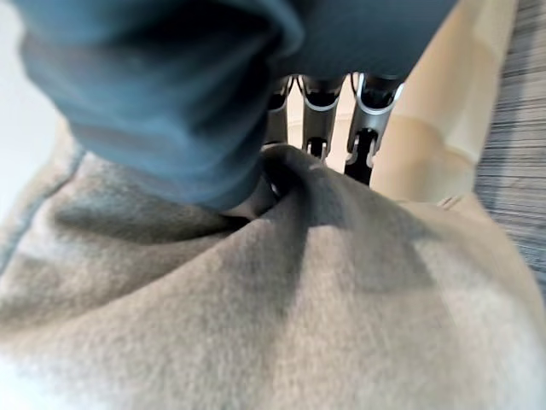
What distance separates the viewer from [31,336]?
65mm

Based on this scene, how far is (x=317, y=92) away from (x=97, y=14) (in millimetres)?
87

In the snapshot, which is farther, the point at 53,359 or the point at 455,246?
the point at 455,246

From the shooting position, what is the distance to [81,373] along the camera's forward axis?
6.2 cm

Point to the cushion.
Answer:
[299,325]

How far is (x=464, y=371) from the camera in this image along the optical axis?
76mm

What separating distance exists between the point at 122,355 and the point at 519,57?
2.772ft

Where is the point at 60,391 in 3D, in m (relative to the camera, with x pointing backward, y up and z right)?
(-0.061, -0.040, -0.046)

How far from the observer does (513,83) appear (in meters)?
0.56

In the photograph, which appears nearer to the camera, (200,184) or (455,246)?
(200,184)

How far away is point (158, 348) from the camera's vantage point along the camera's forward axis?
67mm

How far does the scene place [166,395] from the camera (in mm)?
63

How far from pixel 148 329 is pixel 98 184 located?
0.04m

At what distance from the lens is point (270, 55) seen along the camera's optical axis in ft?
0.20

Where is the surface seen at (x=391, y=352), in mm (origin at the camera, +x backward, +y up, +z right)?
(-73, -36, 35)

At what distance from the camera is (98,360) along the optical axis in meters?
0.06
